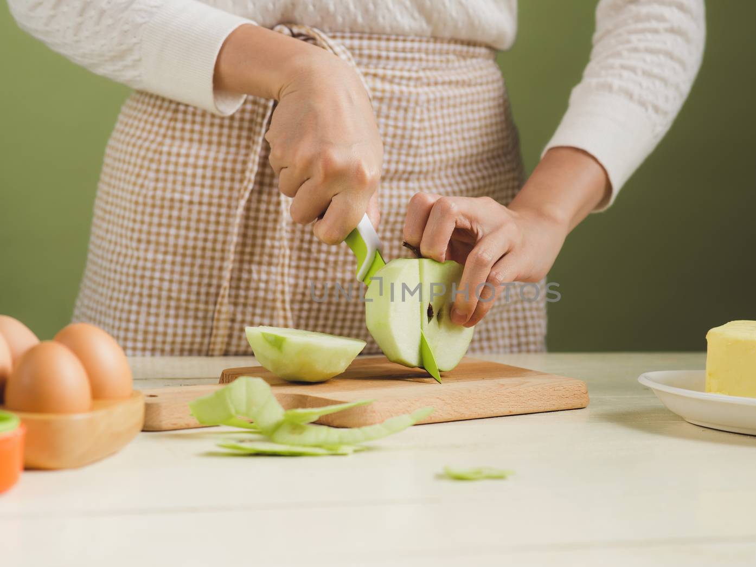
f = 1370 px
Tell which is farther away: the paring knife at x=370, y=269 or the apple peel at x=287, y=423. -> The paring knife.
Tell which is farther away: the brown egg at x=49, y=381 or the wooden cutting board at x=392, y=394. -> The wooden cutting board.
Tell which is farther away: pixel x=240, y=56 or the apple slice at x=302, y=353. -> Pixel x=240, y=56.
Tell which is farther away: pixel x=307, y=424 or pixel x=148, y=301. -> Pixel x=148, y=301.
